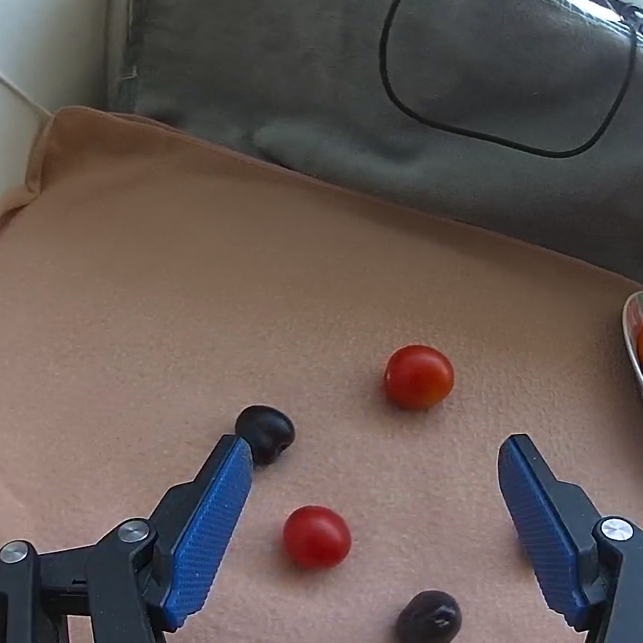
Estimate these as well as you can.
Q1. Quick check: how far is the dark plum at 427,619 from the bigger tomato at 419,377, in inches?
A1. 4.2 in.

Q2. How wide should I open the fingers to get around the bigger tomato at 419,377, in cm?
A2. 3.4 cm.

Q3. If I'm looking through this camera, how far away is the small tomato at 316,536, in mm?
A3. 142 mm.

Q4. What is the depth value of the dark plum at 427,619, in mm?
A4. 129 mm.

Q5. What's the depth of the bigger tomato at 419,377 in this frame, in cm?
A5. 20.2 cm.

